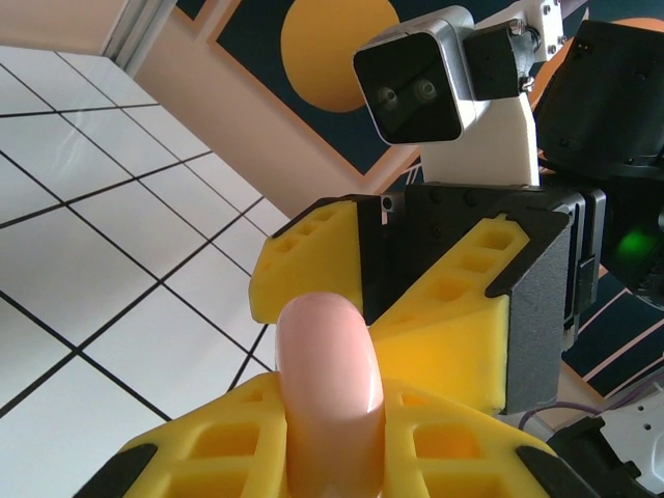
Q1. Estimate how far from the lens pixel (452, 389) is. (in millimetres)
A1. Approximately 106 millimetres.

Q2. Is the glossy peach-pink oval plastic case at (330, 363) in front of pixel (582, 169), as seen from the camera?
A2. Yes.

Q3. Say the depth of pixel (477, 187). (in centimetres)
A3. About 15.7 centimetres.

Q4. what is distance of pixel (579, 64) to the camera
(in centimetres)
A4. Approximately 19.0 centimetres.

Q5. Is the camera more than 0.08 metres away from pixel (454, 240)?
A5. Yes.

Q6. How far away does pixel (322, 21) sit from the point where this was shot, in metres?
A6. 0.590 metres, roughly.

